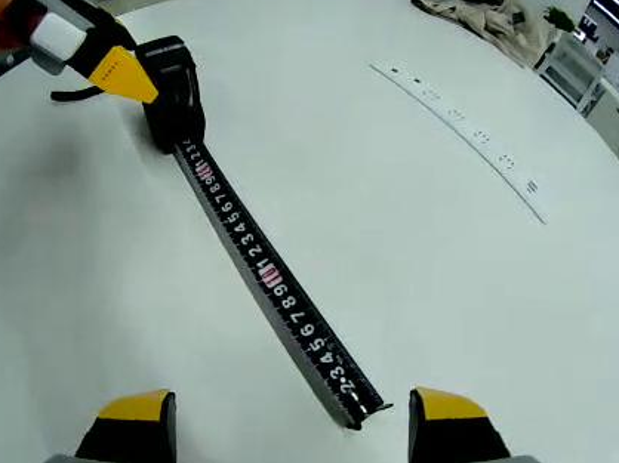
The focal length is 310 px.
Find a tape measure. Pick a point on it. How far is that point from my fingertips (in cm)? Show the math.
Where the fingertips would meet: at (303, 389), depth: about 12.5 cm
Tape measure: at (326, 363), depth: about 16.7 cm
Forward = object depth - fingertip depth = 16.7 - 12.5 = 4.2 cm
Right of the fingertips: about 1.4 cm
Down from the fingertips: about 0.4 cm
Total distance = sqrt(forward^2 + right^2 + down^2) = sqrt(4.2^2 + 1.4^2 + 0.4^2) = 4.4 cm
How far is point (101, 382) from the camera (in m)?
0.154
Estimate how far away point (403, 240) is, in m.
0.227
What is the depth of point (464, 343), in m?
0.192
